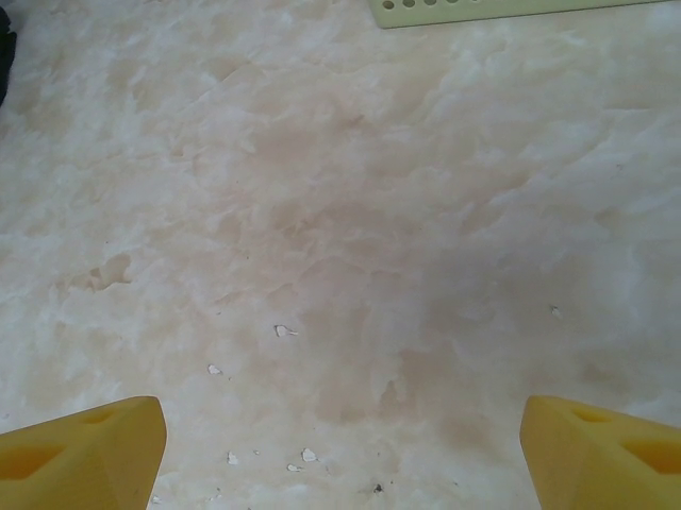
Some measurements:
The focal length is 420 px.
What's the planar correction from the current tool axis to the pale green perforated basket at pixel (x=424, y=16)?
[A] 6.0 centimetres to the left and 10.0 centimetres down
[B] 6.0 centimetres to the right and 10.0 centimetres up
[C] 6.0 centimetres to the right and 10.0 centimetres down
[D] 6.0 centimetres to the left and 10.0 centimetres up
B
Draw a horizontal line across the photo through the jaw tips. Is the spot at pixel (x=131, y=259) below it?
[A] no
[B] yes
A
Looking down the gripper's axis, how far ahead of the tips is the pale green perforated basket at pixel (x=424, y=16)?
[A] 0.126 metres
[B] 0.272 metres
B
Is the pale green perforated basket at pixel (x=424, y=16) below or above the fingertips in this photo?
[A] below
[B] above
B
